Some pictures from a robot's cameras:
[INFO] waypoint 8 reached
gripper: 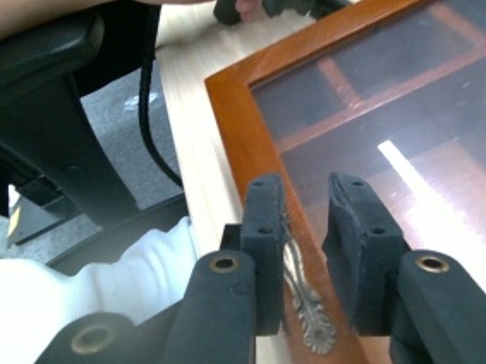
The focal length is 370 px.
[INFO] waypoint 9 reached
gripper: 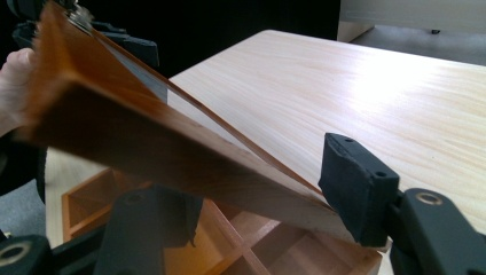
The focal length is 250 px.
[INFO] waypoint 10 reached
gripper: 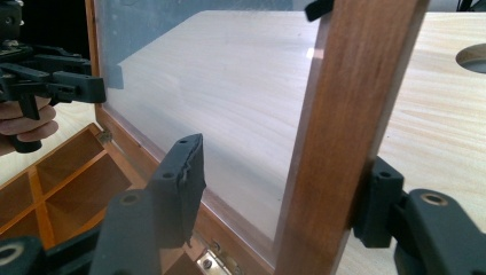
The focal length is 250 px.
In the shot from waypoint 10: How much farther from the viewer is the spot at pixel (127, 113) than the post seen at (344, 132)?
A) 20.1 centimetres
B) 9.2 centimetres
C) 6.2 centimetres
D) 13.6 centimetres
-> D) 13.6 centimetres
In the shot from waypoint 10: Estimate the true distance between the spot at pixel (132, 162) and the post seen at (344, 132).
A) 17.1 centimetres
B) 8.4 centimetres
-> A) 17.1 centimetres
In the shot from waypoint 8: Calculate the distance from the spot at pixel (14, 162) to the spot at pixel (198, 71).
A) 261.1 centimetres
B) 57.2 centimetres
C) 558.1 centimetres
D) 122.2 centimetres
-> D) 122.2 centimetres
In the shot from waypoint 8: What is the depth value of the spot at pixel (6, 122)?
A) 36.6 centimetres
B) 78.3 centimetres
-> A) 36.6 centimetres
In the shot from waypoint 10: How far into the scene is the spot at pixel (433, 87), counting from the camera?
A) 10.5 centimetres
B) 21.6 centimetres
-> B) 21.6 centimetres
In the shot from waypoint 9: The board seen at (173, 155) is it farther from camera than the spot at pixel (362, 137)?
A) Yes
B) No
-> B) No
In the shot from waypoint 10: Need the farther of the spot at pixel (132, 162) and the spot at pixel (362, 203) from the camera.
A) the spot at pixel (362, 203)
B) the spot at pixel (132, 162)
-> B) the spot at pixel (132, 162)
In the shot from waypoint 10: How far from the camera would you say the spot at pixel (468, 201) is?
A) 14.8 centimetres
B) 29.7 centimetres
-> A) 14.8 centimetres
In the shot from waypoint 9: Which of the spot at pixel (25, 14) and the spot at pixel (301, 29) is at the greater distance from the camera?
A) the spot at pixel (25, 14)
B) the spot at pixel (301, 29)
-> B) the spot at pixel (301, 29)
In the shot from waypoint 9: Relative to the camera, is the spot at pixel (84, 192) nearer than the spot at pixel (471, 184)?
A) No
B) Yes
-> A) No
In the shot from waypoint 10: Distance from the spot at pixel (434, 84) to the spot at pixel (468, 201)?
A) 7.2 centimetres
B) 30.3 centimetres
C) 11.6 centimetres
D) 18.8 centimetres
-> C) 11.6 centimetres
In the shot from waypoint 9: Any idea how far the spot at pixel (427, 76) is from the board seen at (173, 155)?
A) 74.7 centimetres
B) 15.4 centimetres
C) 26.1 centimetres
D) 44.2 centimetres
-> D) 44.2 centimetres
